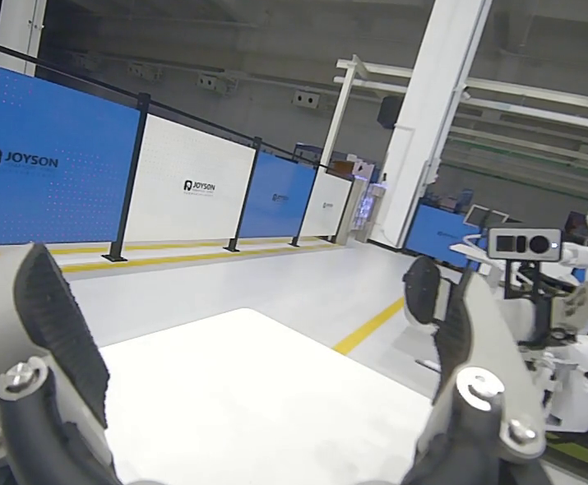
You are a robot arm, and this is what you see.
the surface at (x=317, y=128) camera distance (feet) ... 31
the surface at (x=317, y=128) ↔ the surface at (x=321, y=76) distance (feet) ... 4
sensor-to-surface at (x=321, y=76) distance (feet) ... 31
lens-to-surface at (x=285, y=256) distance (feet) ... 14
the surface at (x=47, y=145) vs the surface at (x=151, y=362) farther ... surface at (x=47, y=145)
